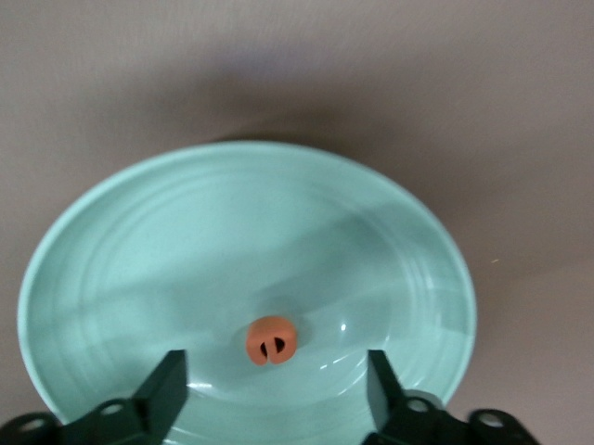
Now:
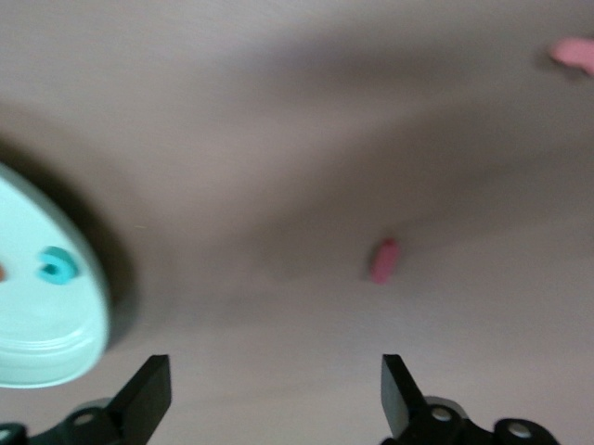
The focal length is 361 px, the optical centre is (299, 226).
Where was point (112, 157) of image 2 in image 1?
[510, 179]
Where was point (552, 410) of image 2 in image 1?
out of view
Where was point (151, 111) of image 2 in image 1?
[581, 123]
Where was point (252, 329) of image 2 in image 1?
[574, 371]
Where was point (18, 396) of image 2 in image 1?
out of view
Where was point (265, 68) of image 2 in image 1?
out of view
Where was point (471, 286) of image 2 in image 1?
out of view
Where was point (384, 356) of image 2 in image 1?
on the gripper
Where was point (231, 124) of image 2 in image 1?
out of view
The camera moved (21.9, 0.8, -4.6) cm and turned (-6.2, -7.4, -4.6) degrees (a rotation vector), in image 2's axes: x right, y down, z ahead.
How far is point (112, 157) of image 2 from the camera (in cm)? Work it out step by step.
In image 1: (510, 179)
Lens distortion: small
Corrected for the turn = (510, 179) rotated by (6.2, 7.4, 4.6) degrees = (588, 153)
Parallax in x = 588 − 112 = 476 px
Pixels from centre = 588 − 299 = 289 px
Depth = (focal length × move right − pixels from centre × move ahead) ÷ parallax = (361 × 21.9 − 289 × (-4.6)) ÷ 476 = (7905.9 − (-1329.4)) ÷ 476 = 9235.3 ÷ 476 = 19.4 cm
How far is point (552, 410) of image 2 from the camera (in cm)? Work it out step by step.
In image 1: out of view, so can't triangulate
Depth ≈ 26.5 cm
